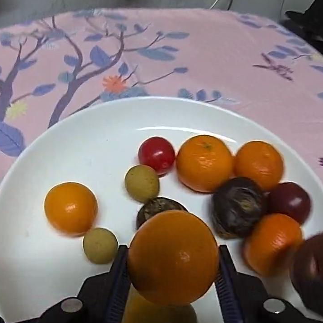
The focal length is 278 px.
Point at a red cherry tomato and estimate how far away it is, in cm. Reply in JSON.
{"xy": [156, 155], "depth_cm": 20.8}
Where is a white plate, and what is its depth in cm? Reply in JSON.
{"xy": [67, 155], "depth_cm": 20.8}
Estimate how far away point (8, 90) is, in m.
0.256
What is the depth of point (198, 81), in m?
0.323
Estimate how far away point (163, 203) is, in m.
0.186
